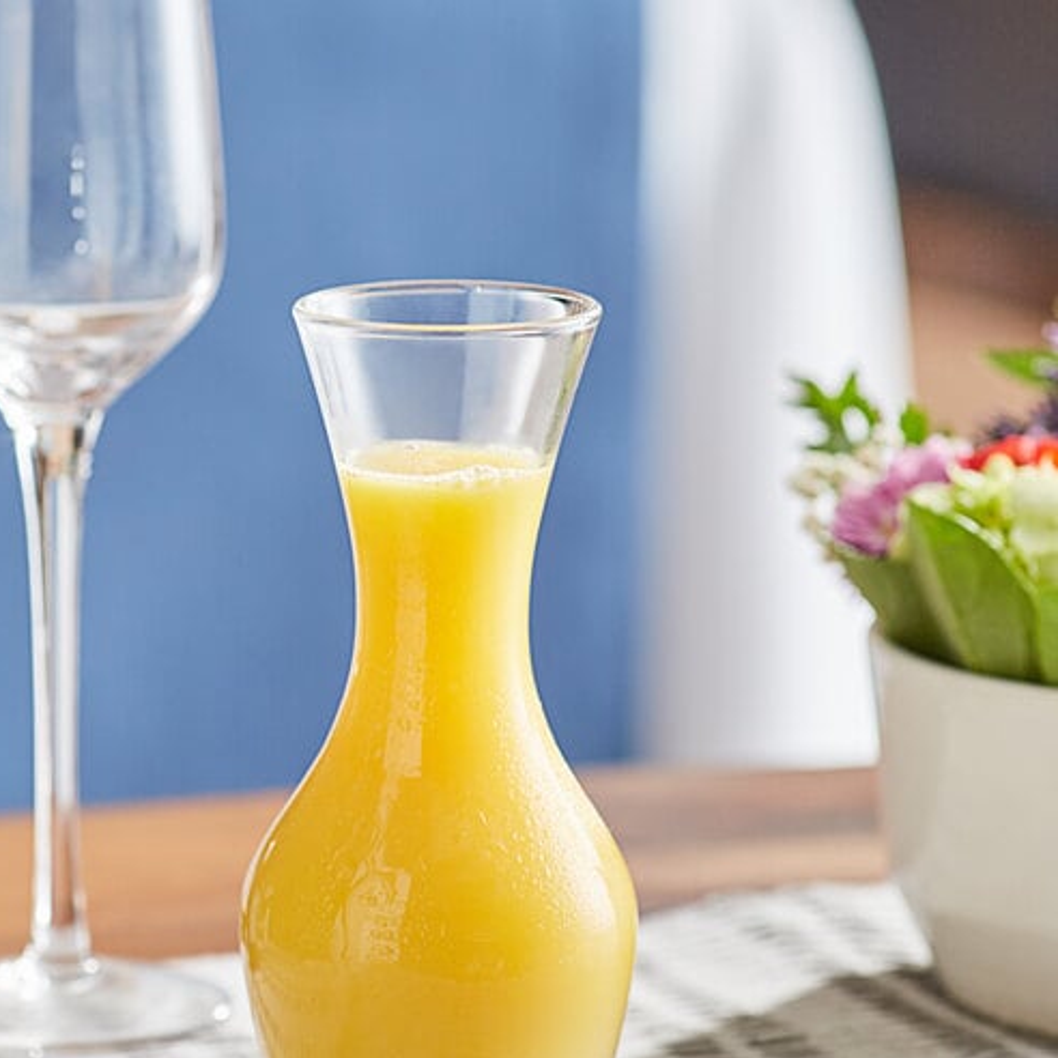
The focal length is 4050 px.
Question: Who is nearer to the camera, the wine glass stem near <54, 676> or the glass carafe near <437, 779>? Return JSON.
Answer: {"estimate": "glass carafe"}

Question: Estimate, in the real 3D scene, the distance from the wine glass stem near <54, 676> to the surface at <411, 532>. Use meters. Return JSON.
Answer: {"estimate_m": 0.135}

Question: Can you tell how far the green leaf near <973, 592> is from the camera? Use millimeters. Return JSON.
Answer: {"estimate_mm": 775}

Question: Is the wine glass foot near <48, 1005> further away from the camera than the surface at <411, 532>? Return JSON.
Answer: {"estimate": true}

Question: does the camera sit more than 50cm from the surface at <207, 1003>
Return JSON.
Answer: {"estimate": true}

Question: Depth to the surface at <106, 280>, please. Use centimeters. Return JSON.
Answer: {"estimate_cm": 78.5}

